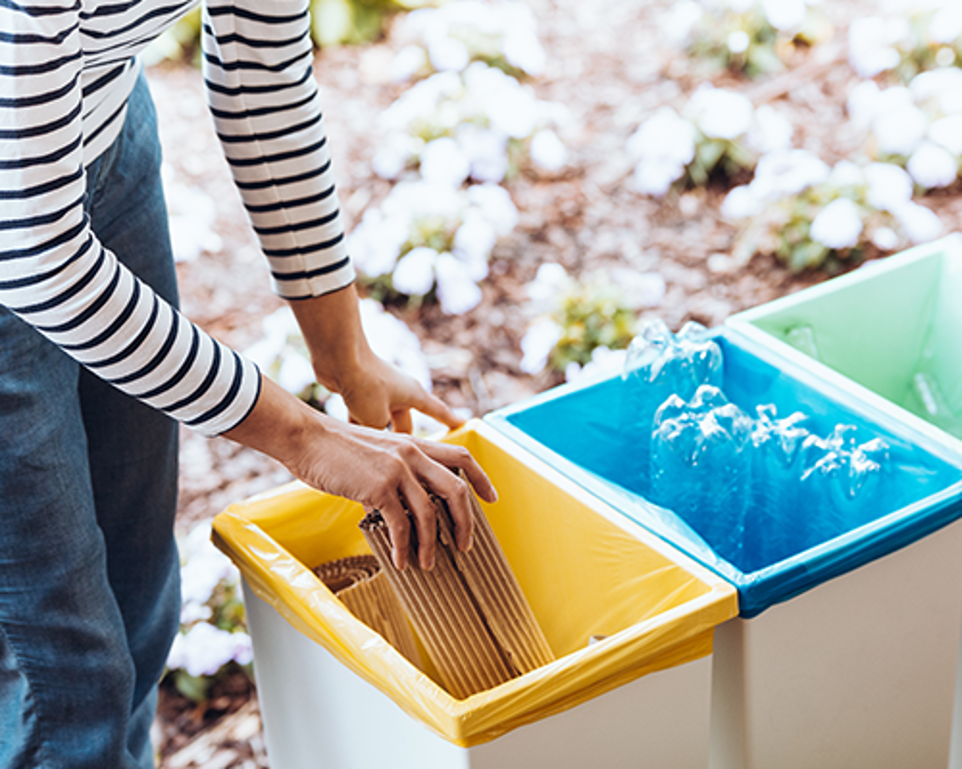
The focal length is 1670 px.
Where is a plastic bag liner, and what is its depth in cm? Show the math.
Pixel: (545, 564)
Opposite edges: (214, 541), (730, 618)
Apparent size = sqrt((730 - 214)**2 + (618 - 541)**2) = 522 px
Physical size ~ 43.0 cm
Distance from the camera = focal length * physical size / apparent size = 1670 * 43.0 / 522 = 137.6 cm
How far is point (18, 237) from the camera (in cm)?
113.5
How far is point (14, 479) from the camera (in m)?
1.279
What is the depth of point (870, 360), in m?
1.715
